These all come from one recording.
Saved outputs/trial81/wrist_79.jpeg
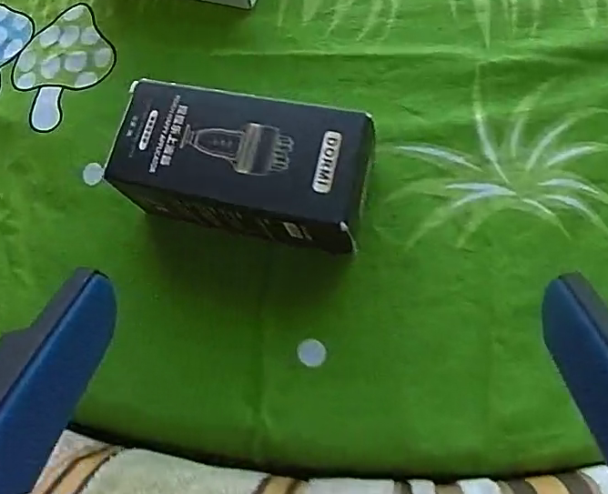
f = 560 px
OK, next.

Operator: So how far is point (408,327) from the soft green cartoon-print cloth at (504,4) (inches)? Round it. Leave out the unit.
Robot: 6
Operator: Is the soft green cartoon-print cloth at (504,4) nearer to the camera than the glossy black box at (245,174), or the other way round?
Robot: glossy black box
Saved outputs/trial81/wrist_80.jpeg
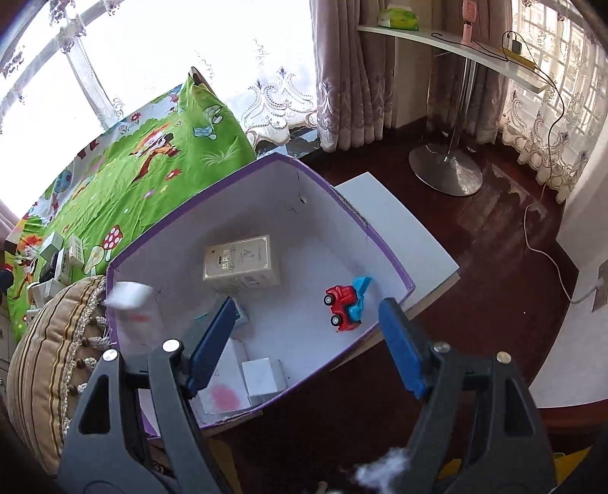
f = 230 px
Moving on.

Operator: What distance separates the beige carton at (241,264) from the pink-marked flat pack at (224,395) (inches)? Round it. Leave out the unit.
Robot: 6
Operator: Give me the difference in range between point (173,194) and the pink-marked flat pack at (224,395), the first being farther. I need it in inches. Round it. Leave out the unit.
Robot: 4
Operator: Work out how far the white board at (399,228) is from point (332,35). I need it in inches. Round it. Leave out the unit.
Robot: 30
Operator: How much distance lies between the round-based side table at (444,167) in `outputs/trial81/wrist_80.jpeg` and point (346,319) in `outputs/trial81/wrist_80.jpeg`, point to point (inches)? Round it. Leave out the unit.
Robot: 45
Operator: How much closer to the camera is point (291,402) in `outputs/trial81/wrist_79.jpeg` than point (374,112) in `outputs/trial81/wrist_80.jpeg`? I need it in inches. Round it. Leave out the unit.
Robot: 31
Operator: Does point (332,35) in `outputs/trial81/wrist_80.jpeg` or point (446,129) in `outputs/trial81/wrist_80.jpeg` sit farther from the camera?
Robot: point (446,129) in `outputs/trial81/wrist_80.jpeg`
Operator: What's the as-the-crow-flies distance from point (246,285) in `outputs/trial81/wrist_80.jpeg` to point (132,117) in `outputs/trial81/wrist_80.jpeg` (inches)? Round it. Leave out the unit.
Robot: 29
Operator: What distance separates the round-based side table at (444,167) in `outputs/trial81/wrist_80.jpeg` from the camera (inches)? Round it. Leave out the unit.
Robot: 41
